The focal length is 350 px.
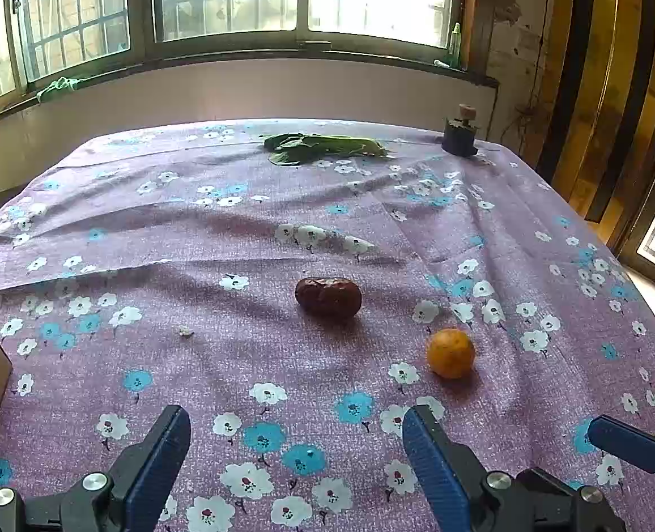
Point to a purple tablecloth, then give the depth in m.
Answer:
(275,364), 0.220 m

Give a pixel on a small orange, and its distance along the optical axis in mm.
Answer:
(451,353), 209 mm

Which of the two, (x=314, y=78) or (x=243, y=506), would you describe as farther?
(x=314, y=78)

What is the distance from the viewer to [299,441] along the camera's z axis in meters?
0.176

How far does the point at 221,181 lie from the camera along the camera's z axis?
1.409 feet

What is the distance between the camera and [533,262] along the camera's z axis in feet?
1.108

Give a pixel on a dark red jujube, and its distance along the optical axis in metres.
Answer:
(328, 297), 0.239 metres

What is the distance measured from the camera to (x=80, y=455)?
0.485ft

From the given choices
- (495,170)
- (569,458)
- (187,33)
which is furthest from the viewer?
(187,33)

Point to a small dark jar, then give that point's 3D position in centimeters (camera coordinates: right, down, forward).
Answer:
(459, 136), at (23.6, -23.7, 56.3)

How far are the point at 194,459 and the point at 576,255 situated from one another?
1.543ft

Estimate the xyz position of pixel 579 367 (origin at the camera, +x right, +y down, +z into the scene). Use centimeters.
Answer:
(20.0, 7.0, 21.2)

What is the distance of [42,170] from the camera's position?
1.142 m

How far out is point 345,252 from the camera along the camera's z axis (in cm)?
31.4

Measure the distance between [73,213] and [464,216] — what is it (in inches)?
18.79

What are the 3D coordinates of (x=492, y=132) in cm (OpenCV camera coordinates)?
(71.4, -59.8, 131.7)

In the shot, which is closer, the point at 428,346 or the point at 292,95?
the point at 428,346

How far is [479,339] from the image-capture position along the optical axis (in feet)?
0.793

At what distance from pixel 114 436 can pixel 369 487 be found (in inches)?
6.07

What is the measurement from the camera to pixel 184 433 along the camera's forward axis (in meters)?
0.098

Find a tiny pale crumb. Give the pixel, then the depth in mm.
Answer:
(186, 332), 229 mm

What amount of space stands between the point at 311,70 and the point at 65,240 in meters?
1.079
